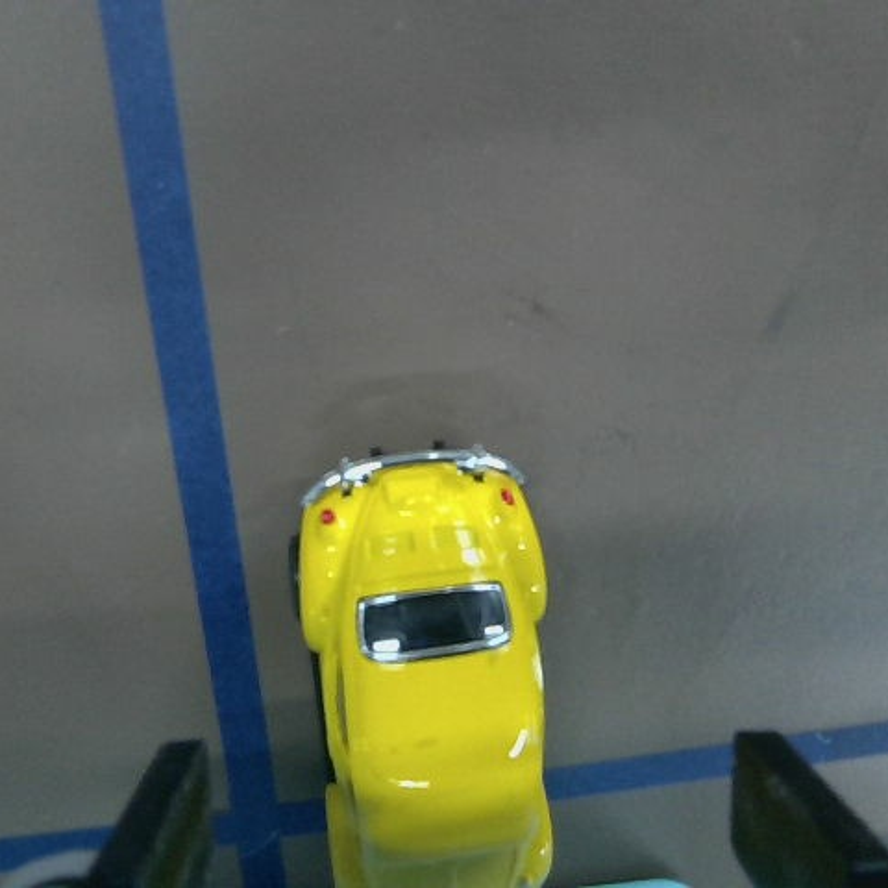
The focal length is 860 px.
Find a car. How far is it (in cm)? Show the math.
Position in the image: (417, 554)
Opposite edges: (317, 669), (541, 664)
Apparent size = √((541 - 317)² + (669 - 664)²) = 224 px
True size ≈ 4.1 cm
Depth = focal length · true size / apparent size = 860 · 4.1 / 224 = 15.7 cm
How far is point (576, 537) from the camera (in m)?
0.182
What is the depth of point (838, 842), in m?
0.110
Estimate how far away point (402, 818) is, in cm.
14.8
